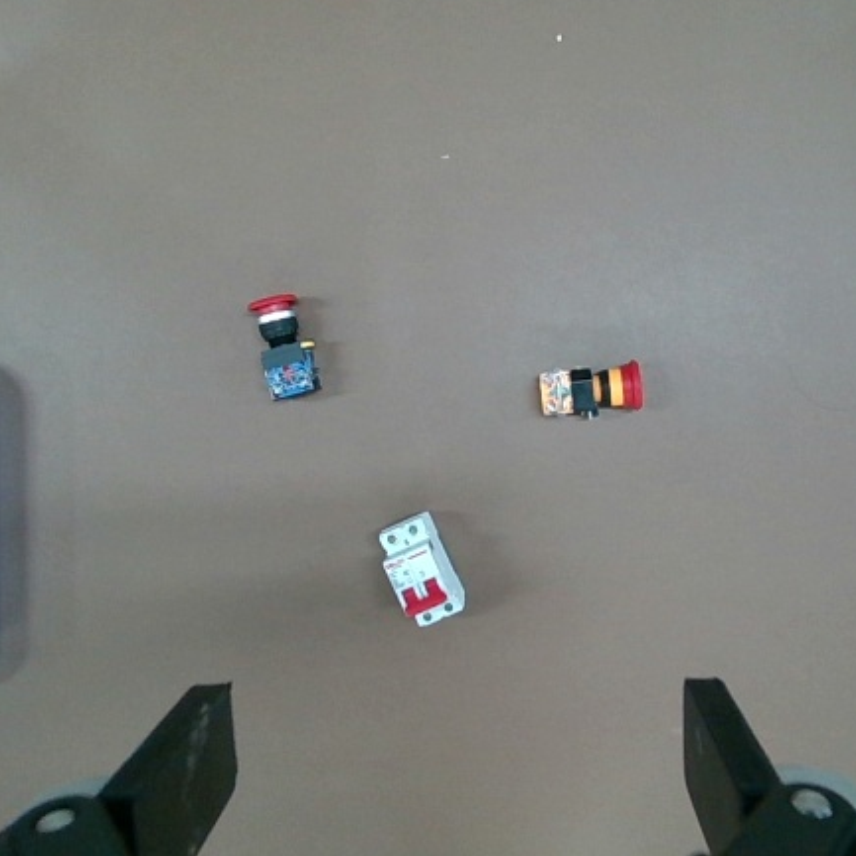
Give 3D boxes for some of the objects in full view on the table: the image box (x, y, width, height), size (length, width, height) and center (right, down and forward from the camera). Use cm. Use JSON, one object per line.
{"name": "white circuit breaker", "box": [380, 512, 85, 115], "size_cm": [7.7, 4.1, 7.0], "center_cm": [-0.2, 10.5, 58.4]}
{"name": "small electronic component", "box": [249, 293, 71, 106], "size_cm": [7.8, 3.9, 2.9], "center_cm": [-10.7, -6.3, 60.9]}

